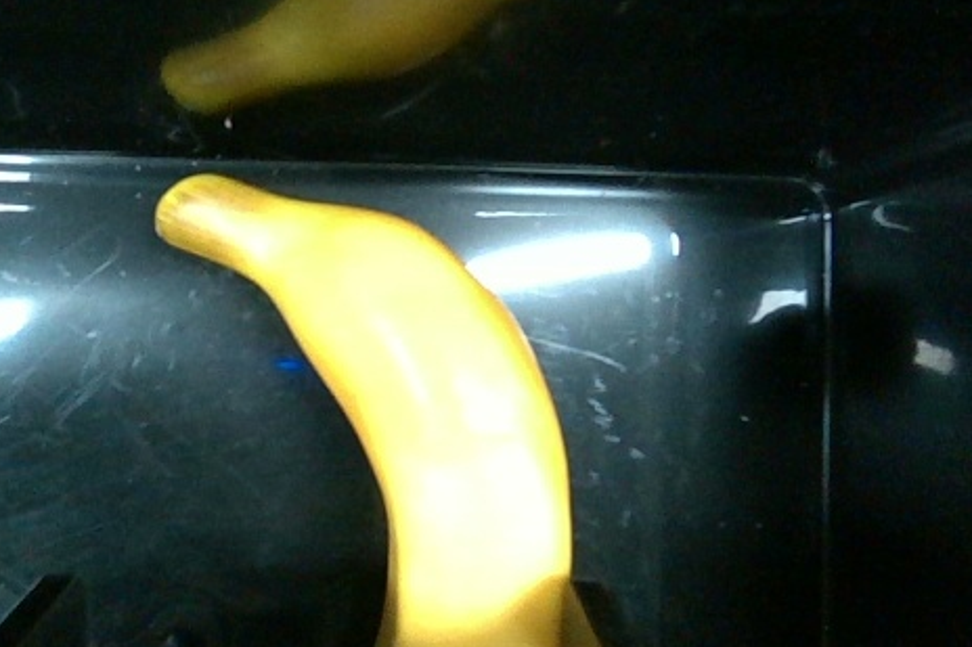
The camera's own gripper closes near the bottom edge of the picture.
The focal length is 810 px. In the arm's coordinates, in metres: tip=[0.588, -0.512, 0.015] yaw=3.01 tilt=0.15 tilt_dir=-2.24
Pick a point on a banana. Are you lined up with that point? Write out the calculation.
Banana: pixel (422, 354)
Spot straight below the gripper: (323, 605)
Error right in the image ≈ 0.018 m
Error up in the image ≈ 0.055 m
Image right, in the arm's axes = (cos(yaw), sin(yaw)) = (cos(3.01), sin(3.01)) = (-0.991, 0.131)
Image up, in the arm's axes = (-sin(yaw), cos(yaw)) = (-0.131, -0.991)
Move = error right × image right + error up × image up = 0.018 × (-0.991, 0.131) + 0.055 × (-0.131, -0.991) = (-0.025, -0.052) m
Goal = tip + move = (0.588, -0.512) + (-0.025, -0.052) = (0.563, -0.564) m
Distance to move = √((-0.025)² + (-0.052)²) = 0.058 m
Lined up (within 0.02 m)? 0.058 ≥ 0.02, so no
